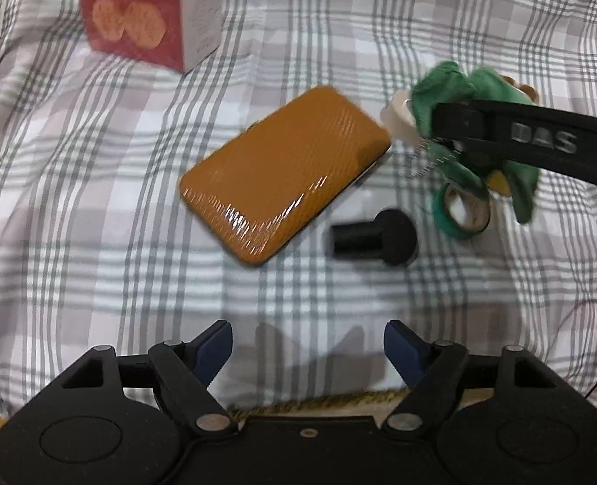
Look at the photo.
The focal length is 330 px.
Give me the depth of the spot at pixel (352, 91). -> 26.6cm
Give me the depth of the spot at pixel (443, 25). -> 28.6cm
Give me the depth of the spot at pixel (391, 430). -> 5.5cm
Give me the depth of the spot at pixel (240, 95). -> 24.4cm
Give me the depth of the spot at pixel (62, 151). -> 19.5cm
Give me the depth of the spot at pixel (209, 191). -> 19.3cm
